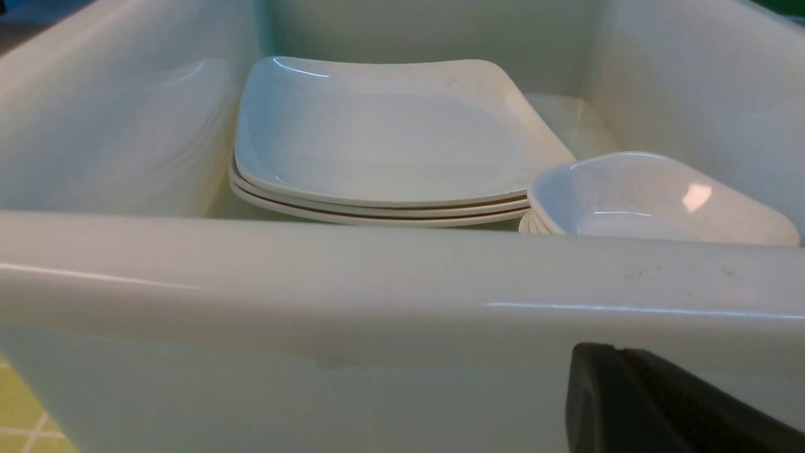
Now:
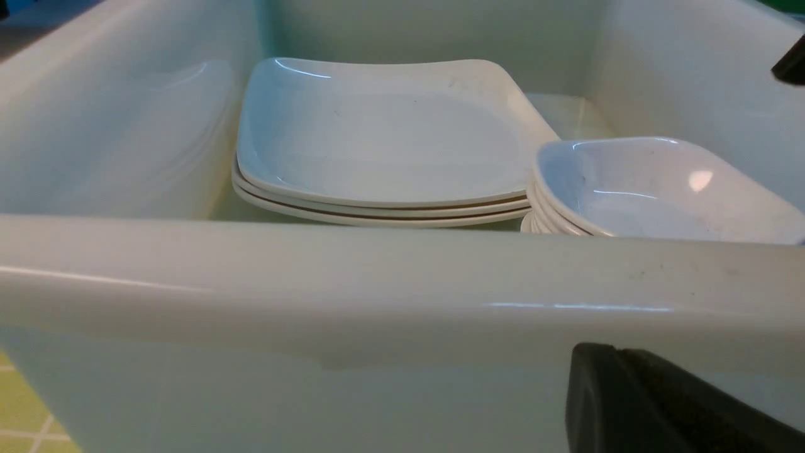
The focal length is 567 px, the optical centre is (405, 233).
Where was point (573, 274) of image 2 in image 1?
[574, 274]
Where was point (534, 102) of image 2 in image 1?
[532, 103]
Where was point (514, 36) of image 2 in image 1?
[513, 37]
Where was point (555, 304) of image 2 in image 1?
[555, 304]
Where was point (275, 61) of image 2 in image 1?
[273, 60]
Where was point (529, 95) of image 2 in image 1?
[528, 96]
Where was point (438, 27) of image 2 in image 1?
[436, 27]
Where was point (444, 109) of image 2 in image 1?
[442, 109]
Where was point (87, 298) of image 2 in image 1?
[84, 296]
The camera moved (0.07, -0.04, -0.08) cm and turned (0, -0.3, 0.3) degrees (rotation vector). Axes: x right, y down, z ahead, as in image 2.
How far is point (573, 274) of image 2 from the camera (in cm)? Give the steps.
Match in image 1: (574, 274)
Lens distortion: small
Corrected for the turn = (574, 274) rotated by (0, 0.3, -0.3) degrees = (577, 273)
Parallax in x = 577 - 573 = 4 px, too small to triangulate
Estimated depth ~ 12.7 cm
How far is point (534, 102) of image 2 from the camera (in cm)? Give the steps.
Match in image 1: (532, 103)
Lens distortion: small
Corrected for the turn = (532, 103) rotated by (0, 0.3, -0.3) degrees = (534, 102)
Parallax in x = 534 - 534 = 0 px, too small to triangulate
Estimated depth ~ 57.2 cm
